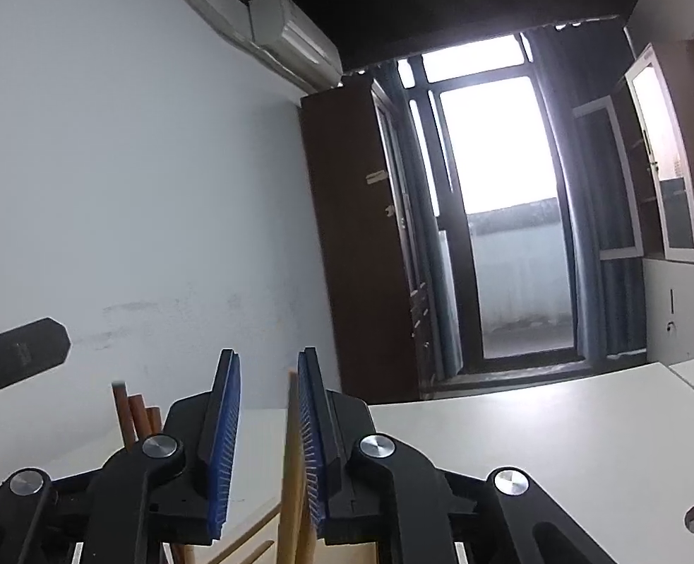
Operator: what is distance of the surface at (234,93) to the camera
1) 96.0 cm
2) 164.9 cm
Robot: 2
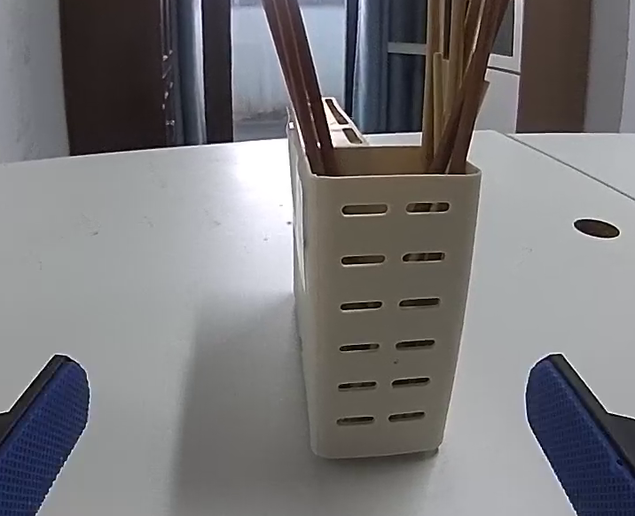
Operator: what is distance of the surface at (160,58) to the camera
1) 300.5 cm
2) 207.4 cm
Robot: 2
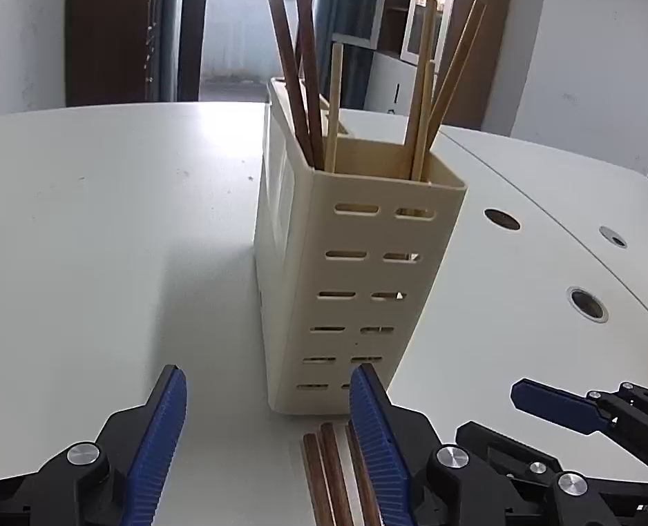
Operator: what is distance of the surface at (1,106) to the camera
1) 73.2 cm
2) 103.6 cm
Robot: 2
